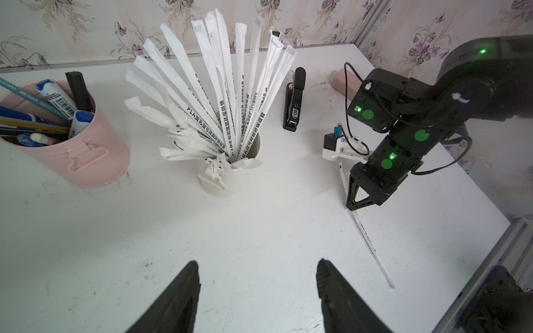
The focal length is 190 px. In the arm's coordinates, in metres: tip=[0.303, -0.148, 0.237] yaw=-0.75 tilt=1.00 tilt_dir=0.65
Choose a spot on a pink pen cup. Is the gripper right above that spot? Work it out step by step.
Pink pen cup: pixel (89, 158)
Where the gripper would land: (226, 274)
Offset right in the picture ≈ -0.191 m
Offset up in the picture ≈ 0.123 m
Picture right, in the arm's axes = (cos(yaw), sin(yaw)) = (cos(-0.75), sin(-0.75)) = (0.732, -0.682)
Picture up, in the arm's axes = (-sin(yaw), cos(yaw)) = (0.682, 0.732)
Move = offset right × picture right + offset up × picture up = -0.191 × (0.732, -0.682) + 0.123 × (0.682, 0.732) = (-0.056, 0.220) m
Target = tip + move = (0.303, -0.148) + (-0.056, 0.220) = (0.247, 0.072) m
Length of the move = √((-0.056)² + 0.220²) = 0.227 m
Lined up (within 0.02 m)? 0.227 ≥ 0.02, so no
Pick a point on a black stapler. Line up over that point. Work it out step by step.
Black stapler: pixel (295, 88)
Where the gripper would land: (226, 274)
Offset right in the picture ≈ 0.125 m
Offset up in the picture ≈ 0.361 m
Picture right, in the arm's axes = (cos(yaw), sin(yaw)) = (cos(-0.75), sin(-0.75)) = (0.732, -0.682)
Picture up, in the arm's axes = (-sin(yaw), cos(yaw)) = (0.682, 0.732)
Move = offset right × picture right + offset up × picture up = 0.125 × (0.732, -0.682) + 0.361 × (0.682, 0.732) = (0.338, 0.179) m
Target = tip + move = (0.303, -0.148) + (0.338, 0.179) = (0.641, 0.031) m
Length of the move = √(0.338² + 0.179²) = 0.382 m
Lined up already (within 0.02 m)? 0.382 ≥ 0.02, so no
